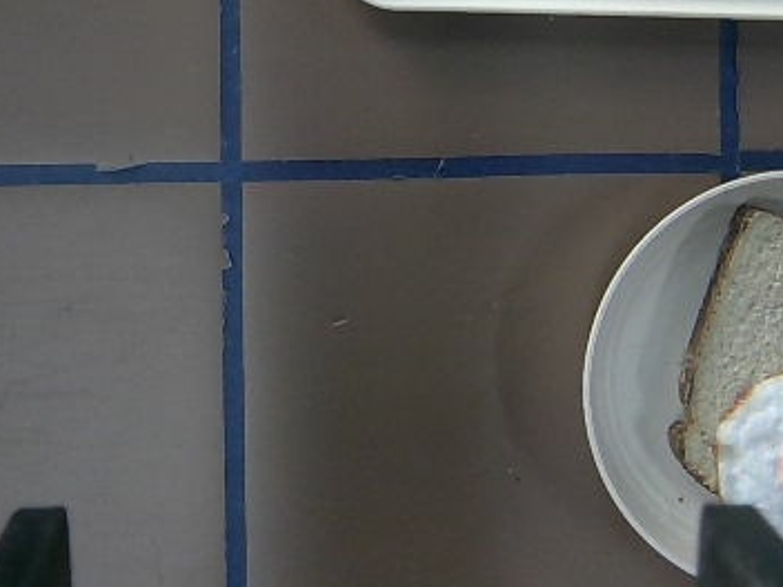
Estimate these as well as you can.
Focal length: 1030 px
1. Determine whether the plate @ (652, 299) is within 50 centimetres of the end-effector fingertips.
Yes.
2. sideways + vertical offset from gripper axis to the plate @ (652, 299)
Right by 15.8 centimetres and down by 4.2 centimetres.
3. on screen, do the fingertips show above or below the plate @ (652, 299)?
Below.
